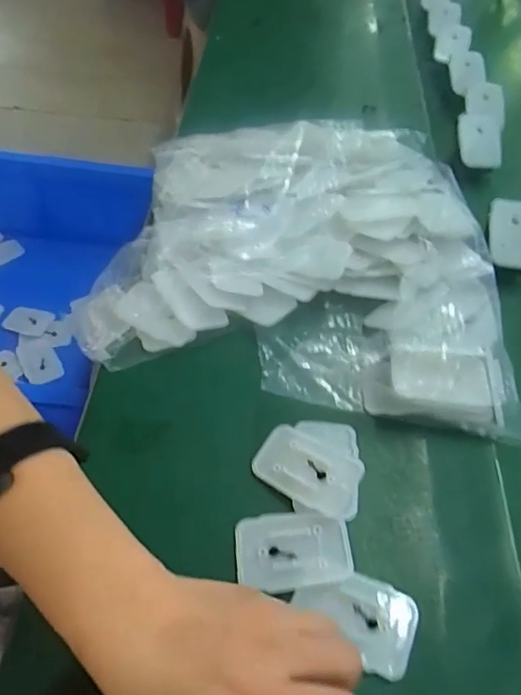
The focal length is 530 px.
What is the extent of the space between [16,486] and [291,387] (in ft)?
0.68

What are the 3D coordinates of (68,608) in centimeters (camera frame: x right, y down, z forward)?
(-8.6, 11.7, 23.5)

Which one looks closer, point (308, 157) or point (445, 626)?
point (445, 626)

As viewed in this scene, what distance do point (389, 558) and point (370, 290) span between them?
0.21 m

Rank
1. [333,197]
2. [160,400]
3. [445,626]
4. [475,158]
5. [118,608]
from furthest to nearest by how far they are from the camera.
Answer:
[475,158]
[333,197]
[160,400]
[445,626]
[118,608]

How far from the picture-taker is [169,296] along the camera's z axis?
41.9 cm

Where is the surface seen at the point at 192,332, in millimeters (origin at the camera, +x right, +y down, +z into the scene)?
(-53, -12, 412)

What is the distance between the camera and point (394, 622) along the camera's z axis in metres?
0.30

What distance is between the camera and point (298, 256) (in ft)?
1.42

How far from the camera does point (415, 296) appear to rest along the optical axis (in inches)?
16.79

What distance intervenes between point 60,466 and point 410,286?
11.69 inches

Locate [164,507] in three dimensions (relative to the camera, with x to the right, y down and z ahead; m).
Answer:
(-0.064, 0.107, 0.351)

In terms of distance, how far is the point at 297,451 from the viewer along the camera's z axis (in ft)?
1.17

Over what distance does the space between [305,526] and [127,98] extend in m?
1.80

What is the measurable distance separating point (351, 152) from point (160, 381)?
27.6cm

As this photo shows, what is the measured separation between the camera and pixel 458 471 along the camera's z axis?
13.97 inches

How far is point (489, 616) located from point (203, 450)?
202 millimetres

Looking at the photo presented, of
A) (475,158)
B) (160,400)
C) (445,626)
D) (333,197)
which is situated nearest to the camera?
(445,626)

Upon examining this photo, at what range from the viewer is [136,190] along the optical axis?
0.76 metres

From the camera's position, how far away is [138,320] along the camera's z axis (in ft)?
1.35

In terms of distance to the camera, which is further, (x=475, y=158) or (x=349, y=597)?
(x=475, y=158)

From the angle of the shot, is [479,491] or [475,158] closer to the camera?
[479,491]

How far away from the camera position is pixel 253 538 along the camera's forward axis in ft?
1.08
